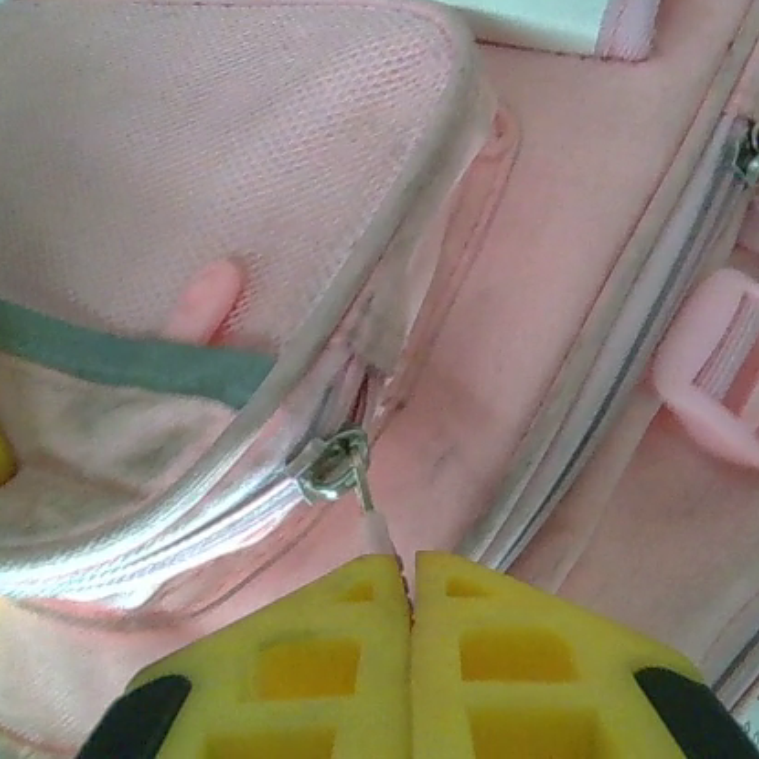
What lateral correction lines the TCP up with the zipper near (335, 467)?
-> left by 11 mm
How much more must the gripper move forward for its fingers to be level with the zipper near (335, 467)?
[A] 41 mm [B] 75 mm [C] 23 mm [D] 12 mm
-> [C]
